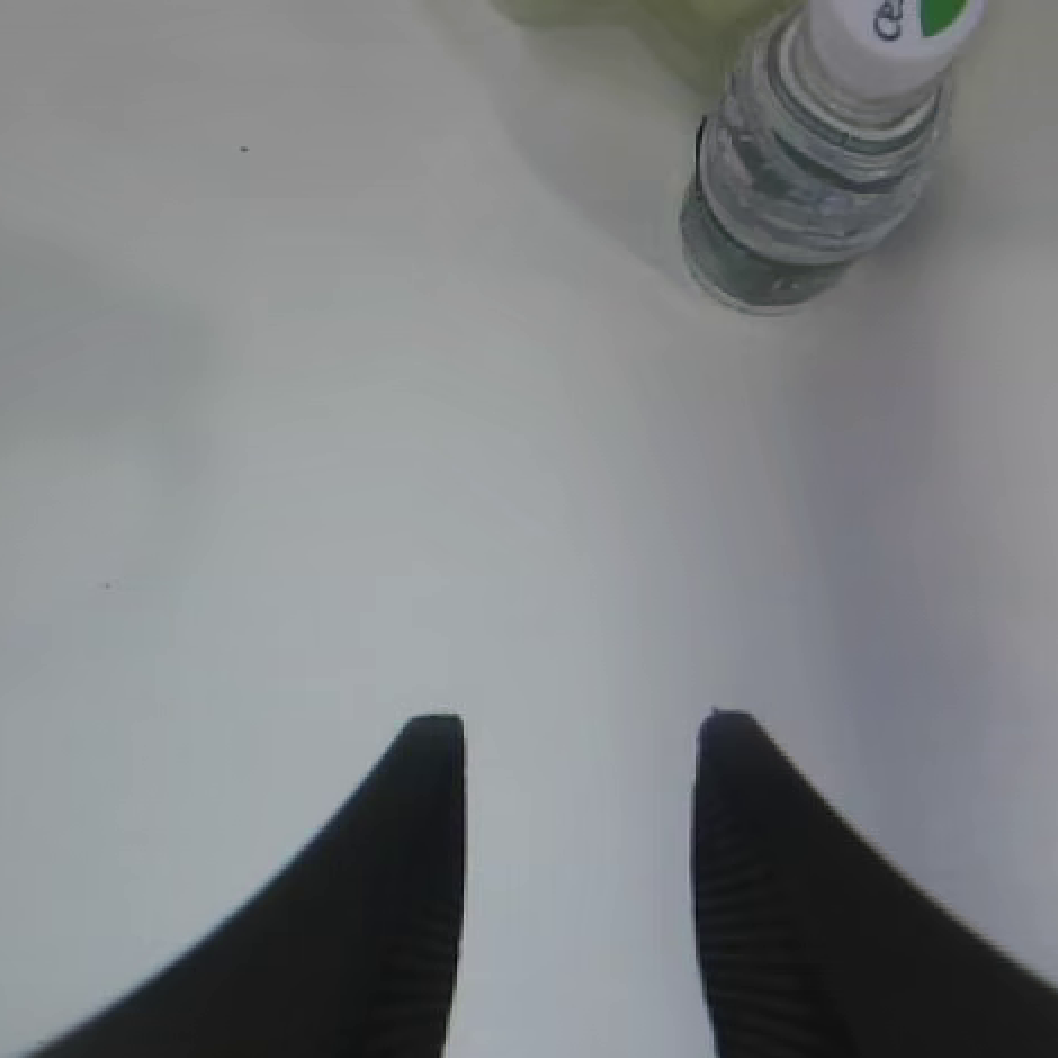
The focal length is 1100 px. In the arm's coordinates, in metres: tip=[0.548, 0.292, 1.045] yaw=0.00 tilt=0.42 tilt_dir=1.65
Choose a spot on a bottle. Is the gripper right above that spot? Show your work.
Bottle: pixel (818, 147)
Going straight down, the gripper lands at: (593, 639)
Offset right in the image ≈ 0.051 m
Offset up in the image ≈ 0.124 m
Image right, in the arm's axes = (cos(yaw), sin(yaw)) = (cos(0.00), sin(0.00)) = (1.000, 0.000)
Image up, in the arm's axes = (-sin(yaw), cos(yaw)) = (0.000, 1.000)
Move = offset right × image right + offset up × image up = 0.051 × (1.000, 0.000) + 0.124 × (0.000, 1.000) = (0.051, 0.124) m
New position = tip + move = (0.548, 0.292) + (0.051, 0.124) = (0.599, 0.416) m
Length of the move = √(0.051² + 0.124²) = 0.134 m
Lined up (within 0.02 m)? 0.134 ≥ 0.02, so no
